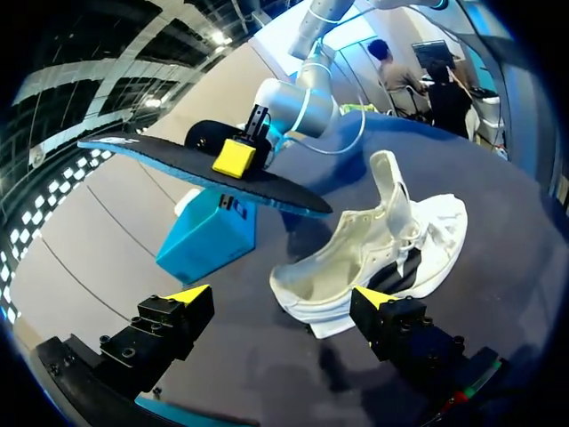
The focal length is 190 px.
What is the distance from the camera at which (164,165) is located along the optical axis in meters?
0.095

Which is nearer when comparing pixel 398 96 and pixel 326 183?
pixel 326 183

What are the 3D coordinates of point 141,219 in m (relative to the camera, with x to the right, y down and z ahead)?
(-1.649, 0.015, 1.755)

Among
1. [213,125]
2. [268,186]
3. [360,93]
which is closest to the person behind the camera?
[268,186]

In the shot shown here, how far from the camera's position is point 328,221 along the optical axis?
0.395 m

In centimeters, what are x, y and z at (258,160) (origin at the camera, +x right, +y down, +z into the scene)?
(-2.9, -6.9, 21.9)

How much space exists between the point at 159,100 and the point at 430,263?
7.550 m

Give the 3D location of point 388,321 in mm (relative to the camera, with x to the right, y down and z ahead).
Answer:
(45, 44, 62)

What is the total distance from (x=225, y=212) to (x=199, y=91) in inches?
94.19

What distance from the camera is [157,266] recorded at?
1.760 m

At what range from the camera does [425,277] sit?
0.533 ft

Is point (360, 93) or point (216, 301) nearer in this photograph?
point (216, 301)

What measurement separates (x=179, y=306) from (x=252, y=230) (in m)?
0.465

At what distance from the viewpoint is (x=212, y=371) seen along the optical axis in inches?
10.12

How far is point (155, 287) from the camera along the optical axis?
1625 millimetres

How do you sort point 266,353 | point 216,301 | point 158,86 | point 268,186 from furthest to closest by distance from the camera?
point 158,86
point 216,301
point 266,353
point 268,186

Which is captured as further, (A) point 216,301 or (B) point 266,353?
(A) point 216,301

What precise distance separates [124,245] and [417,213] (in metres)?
2.247

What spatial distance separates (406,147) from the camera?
40.2cm

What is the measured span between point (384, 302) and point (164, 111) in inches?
298.66

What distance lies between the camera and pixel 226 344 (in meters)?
0.297

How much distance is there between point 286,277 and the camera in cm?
20.7

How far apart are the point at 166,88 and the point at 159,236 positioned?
5763 mm
